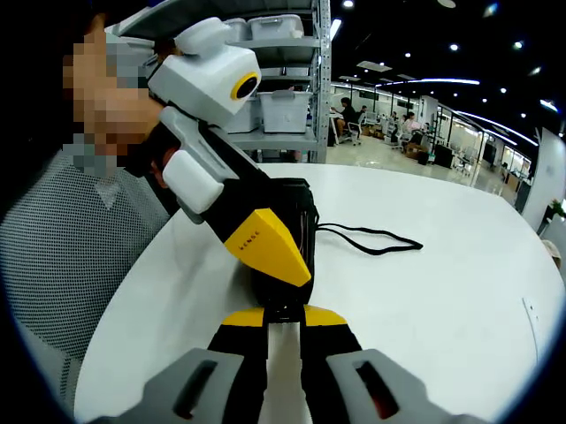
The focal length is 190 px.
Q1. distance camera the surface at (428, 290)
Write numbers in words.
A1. Fourteen centimetres.

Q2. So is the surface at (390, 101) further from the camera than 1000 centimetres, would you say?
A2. No.

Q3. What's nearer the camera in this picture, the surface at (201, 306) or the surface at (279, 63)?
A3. The surface at (201, 306).

